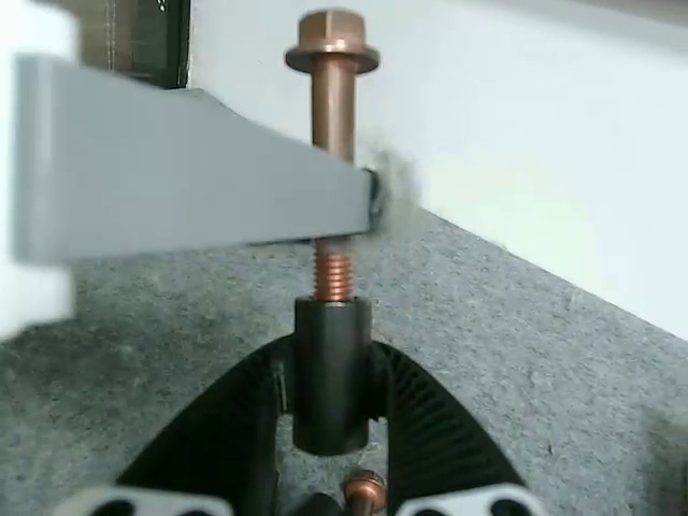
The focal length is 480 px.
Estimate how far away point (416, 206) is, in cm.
53.1
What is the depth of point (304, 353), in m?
0.12
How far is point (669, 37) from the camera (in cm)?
36.2
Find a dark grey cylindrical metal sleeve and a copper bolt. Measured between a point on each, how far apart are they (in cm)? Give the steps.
Dark grey cylindrical metal sleeve: pixel (333, 330), depth ≈ 11.8 cm
Copper bolt: pixel (330, 53), depth ≈ 11.2 cm
Gap in the image plane ≈ 6.5 cm
Depth gap = 11.8 - 11.2 = 0.6 cm
Distance = √(gap in the image plane² + depth gap²) = √(6.5² + 0.6²) = 6.5 cm
